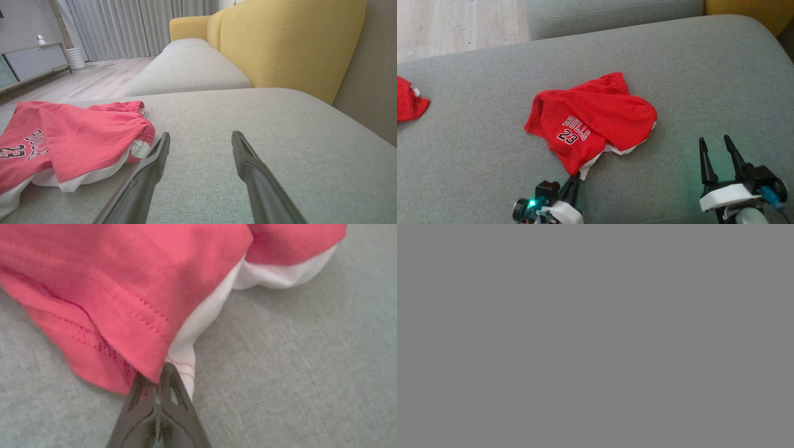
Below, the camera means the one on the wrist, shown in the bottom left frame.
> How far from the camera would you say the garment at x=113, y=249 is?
9.6 cm
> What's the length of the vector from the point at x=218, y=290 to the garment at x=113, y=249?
4.5 cm
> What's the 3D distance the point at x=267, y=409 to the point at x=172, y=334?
6.0 cm
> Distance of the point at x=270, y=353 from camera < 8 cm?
nope
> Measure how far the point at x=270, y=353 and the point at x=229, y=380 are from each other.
3.2 cm
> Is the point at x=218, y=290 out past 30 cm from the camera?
nope
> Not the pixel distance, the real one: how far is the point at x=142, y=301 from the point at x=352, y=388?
12.7 cm
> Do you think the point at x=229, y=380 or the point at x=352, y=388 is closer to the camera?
the point at x=229, y=380
